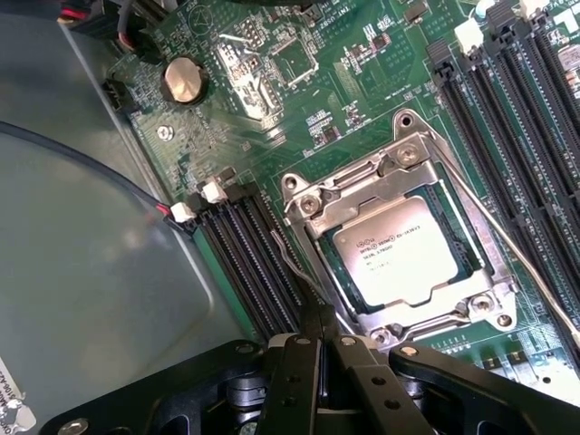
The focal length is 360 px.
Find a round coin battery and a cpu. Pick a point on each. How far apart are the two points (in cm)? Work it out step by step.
Round coin battery: at (183, 80), depth ≈ 16.8 cm
Cpu: at (401, 250), depth ≈ 15.2 cm
Offset in the image plane ≈ 12.6 cm
Depth offset = 16.8 - 15.2 = 1.6 cm
Straight-line distance = √(offset in the image plane² + depth offset²) = √(12.6² + 1.6²) = 12.7 cm
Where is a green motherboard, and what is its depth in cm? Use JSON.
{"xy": [354, 82], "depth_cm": 15.0}
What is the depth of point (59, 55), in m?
0.17
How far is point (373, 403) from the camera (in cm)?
7.7
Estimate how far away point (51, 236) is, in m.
0.13
